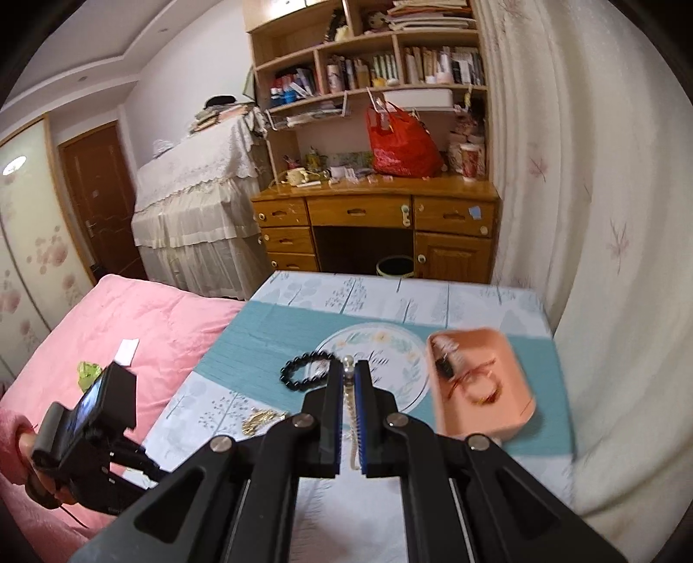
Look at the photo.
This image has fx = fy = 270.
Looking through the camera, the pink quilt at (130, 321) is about 34 inches away.
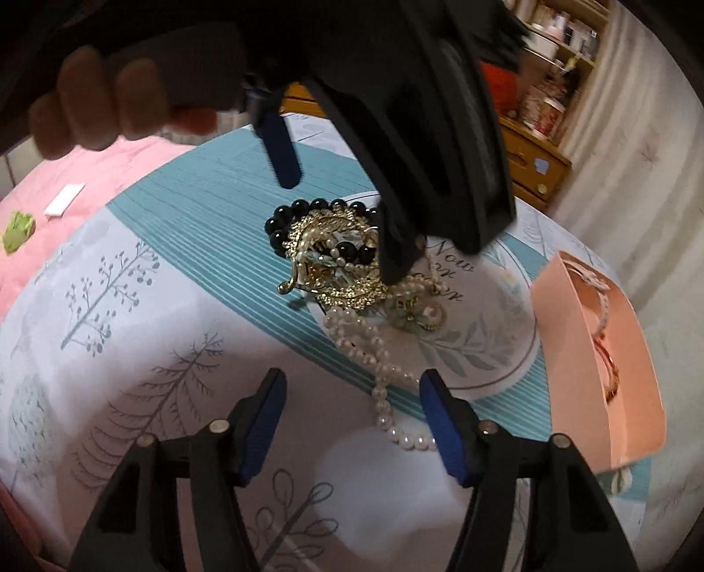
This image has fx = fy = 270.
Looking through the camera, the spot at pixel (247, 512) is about 3 inches away.
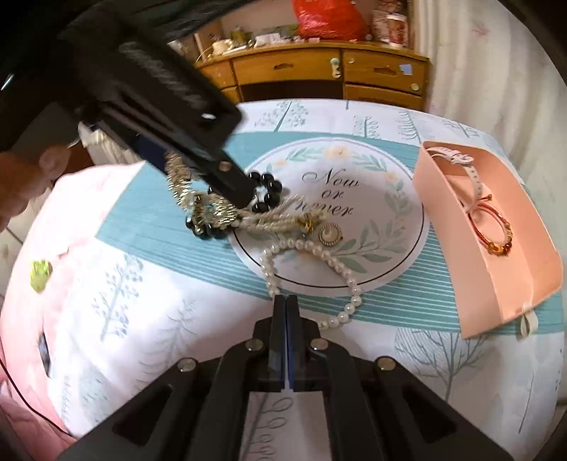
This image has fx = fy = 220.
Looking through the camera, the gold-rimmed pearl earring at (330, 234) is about 7 inches away.
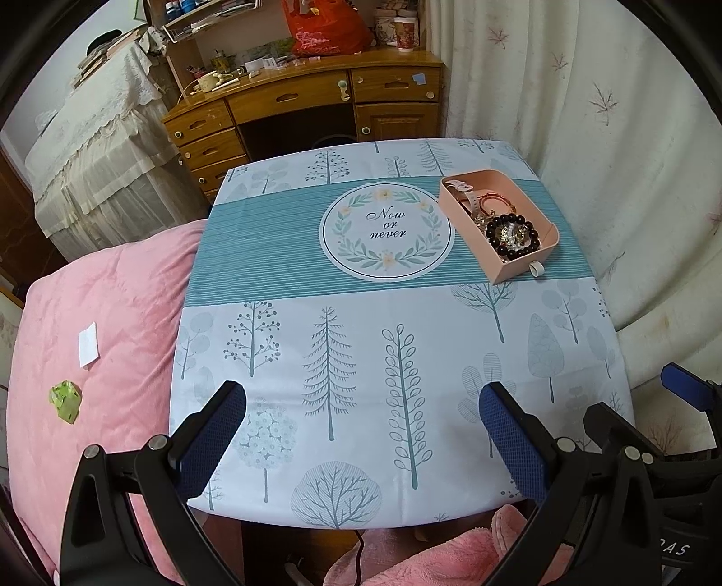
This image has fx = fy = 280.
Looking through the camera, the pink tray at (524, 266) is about 13 inches away.
